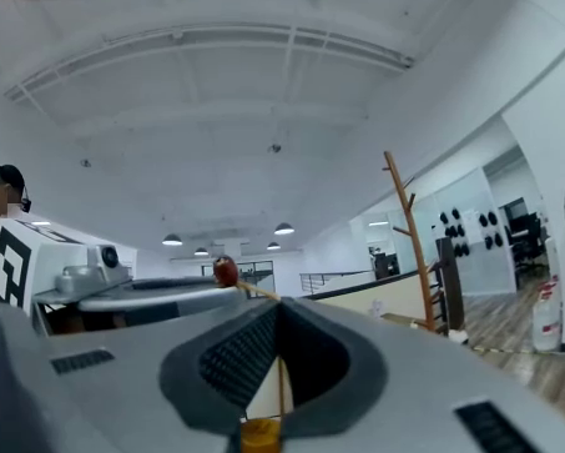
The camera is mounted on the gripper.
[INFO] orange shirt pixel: Not in the image
